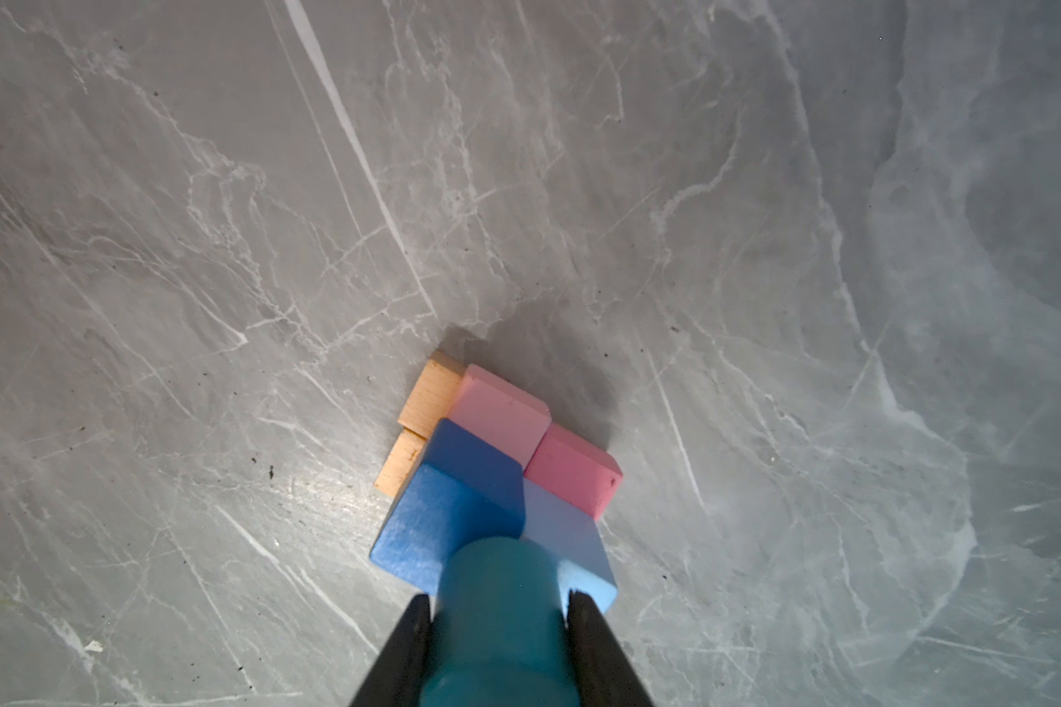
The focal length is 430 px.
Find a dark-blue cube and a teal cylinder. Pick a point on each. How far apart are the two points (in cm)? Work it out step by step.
Dark-blue cube: pixel (458, 503), depth ≈ 10.4 cm
Teal cylinder: pixel (500, 697), depth ≈ 7.3 cm
Offset in the image plane ≈ 2.4 cm
Depth offset = 10.4 − 7.3 = 3.1 cm
Straight-line distance = √(offset in the image plane² + depth offset²) = √(2.4² + 3.1²) = 3.9 cm
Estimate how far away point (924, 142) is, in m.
0.141
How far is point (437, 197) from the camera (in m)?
0.145
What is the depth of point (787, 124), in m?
0.139
